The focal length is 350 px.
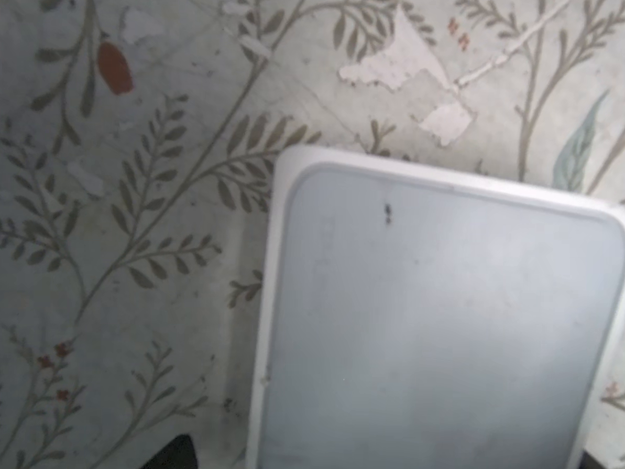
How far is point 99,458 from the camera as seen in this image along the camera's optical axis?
0.11 m

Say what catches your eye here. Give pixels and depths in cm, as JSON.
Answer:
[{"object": "white box", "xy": [437, 346], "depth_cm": 6.8}]

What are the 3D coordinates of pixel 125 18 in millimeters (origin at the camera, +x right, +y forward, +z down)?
(-41, 91, -46)

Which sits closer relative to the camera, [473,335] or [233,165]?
[473,335]

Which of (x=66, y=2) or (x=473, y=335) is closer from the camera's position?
(x=473, y=335)

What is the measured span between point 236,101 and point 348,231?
0.04 m

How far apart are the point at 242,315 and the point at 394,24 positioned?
0.08 m

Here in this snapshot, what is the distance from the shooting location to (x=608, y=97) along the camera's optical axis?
0.07 metres

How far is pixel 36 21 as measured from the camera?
9.5 centimetres

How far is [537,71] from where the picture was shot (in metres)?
0.07

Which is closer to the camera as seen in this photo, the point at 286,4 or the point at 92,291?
the point at 286,4

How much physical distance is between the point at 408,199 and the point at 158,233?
6.6 centimetres

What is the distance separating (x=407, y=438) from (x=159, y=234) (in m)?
0.08

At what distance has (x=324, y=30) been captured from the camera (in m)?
0.08

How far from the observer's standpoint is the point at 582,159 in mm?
75

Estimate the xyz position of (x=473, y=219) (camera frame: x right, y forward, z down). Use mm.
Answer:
(30, 62, -3)

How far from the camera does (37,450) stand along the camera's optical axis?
117 mm

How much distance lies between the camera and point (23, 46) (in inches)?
3.82
